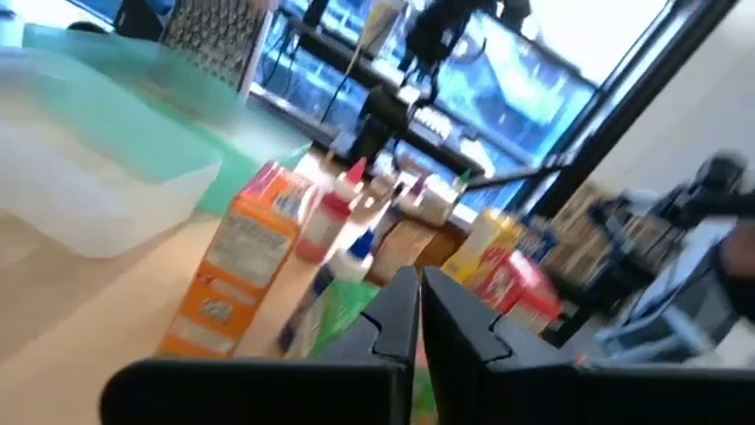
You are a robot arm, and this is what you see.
1. How much does the wrist need to advance for the fingertips to be even with the green packet at (349, 294), in m? Digits only.
0.06
2. Tell me the horizontal and vertical moves to align the end effector with the green packet at (349, 294). Measure in m.
left: 0.03, then down: 0.04
